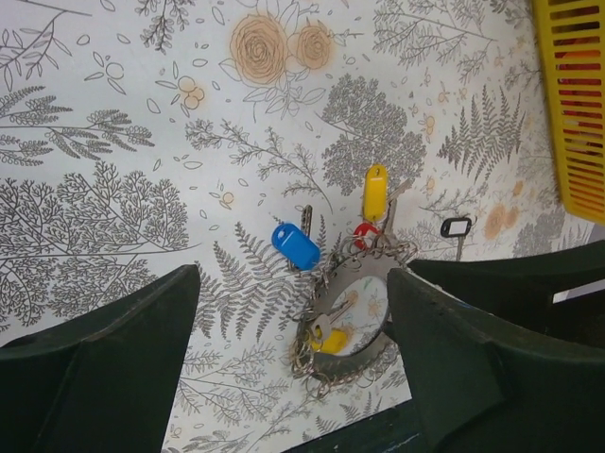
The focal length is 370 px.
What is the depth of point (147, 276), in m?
0.23
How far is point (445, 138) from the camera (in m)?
0.35
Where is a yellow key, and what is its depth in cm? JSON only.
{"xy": [376, 178], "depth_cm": 30.8}
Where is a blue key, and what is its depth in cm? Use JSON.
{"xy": [288, 240], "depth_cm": 27.3}
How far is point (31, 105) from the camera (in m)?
0.17
